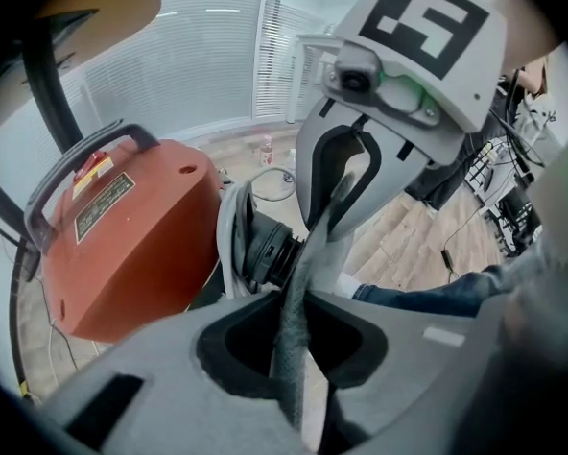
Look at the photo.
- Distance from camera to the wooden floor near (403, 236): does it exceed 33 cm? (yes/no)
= yes
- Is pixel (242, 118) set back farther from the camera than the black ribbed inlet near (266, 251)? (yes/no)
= yes
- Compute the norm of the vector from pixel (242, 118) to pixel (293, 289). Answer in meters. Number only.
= 1.32
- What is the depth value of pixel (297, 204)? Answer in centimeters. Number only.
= 66
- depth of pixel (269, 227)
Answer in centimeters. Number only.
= 12
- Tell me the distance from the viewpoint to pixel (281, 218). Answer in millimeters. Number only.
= 609
